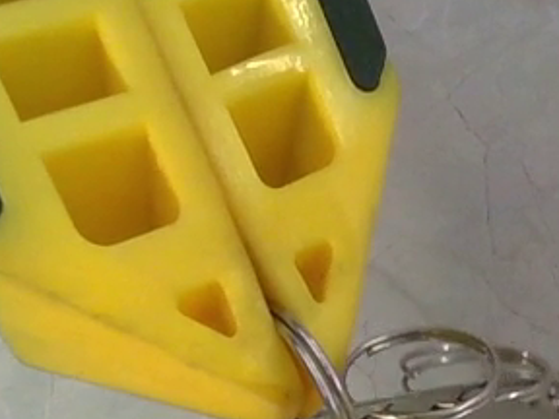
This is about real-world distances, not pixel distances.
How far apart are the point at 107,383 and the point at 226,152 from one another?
0.027 meters

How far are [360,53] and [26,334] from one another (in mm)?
46

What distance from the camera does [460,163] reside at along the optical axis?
13.12 inches

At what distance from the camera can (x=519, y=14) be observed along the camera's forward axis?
397mm

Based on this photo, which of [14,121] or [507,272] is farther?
[507,272]

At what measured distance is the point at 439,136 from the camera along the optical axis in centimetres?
34.4

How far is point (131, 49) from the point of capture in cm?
8.0

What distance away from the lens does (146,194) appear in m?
0.084

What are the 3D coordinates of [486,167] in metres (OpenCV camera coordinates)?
(0.091, -0.018, 0.332)

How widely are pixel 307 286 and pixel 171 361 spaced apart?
18 mm

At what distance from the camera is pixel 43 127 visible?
7.7cm

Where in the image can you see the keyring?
(344,414)

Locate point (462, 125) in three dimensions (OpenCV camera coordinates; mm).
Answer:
(84, -39, 348)

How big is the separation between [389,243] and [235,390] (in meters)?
0.235

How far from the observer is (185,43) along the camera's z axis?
83 mm

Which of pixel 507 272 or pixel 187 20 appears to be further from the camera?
pixel 507 272

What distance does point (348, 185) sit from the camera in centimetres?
8.5

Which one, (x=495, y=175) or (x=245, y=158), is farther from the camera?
(x=495, y=175)
